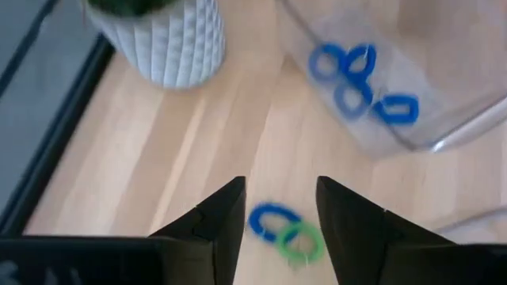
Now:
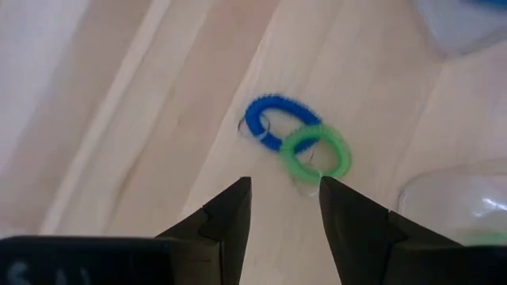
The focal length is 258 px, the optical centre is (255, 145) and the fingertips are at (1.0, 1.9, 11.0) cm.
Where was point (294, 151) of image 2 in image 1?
[285, 240]
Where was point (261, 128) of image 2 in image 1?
[260, 228]
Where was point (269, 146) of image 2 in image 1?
[267, 239]
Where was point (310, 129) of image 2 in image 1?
[293, 225]
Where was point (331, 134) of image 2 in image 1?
[307, 227]
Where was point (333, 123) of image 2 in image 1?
[309, 216]
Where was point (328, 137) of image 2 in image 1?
[306, 228]
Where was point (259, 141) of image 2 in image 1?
[260, 237]
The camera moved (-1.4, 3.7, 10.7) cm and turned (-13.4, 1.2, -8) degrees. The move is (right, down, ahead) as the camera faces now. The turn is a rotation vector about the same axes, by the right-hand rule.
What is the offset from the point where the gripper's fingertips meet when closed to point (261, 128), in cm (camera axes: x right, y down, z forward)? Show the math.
Match in image 1: (260, 228)
Lens distortion: small
With the camera's turn undone = (260, 228) rotated by (13.4, -1.2, 8) degrees = (248, 165)
Parallax in y = 165 - 128 = 37 px
Pixels from centre = 165 - 145 = 20 px
Depth = (focal length * move down - pixels from centre * move ahead) / parallax = (258 * 3.7 - 20 * 10.7) / 37 = (954.6 - 214) / 37 = 740.6 / 37 = 20.0 cm
Right of the camera = (x - centre x) * depth / focal length = (261 - 255) * 20.0 / 258 = 0.5 cm
Down from the camera = (y - centre y) * depth / focal length = (128 - 145) * 20.0 / 258 = -1.3 cm
Offset = (right, down, depth) - fingertips = (0.5, -1.3, 20.0) - (1.0, 1.9, 11.0) = (-0.5, -3.2, 9.0) cm
Between the fingers? no
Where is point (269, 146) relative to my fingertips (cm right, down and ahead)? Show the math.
Match in image 1: (267, 239)
Lens distortion: small, but the parallax is too slight for a reliable depth
Estimated depth ≈ 19.2 cm
Right of the camera = (x - centre x) * depth / focal length = (269 - 255) * 19.2 / 258 = 1.0 cm
Down from the camera = (y - centre y) * depth / focal length = (146 - 145) * 19.2 / 258 = 0.1 cm
Offset = (right, down, depth) - fingertips = (1.0, 0.1, 19.2) - (1.0, 1.9, 11.0) = (0.0, -1.8, 8.2) cm
Between the fingers? no
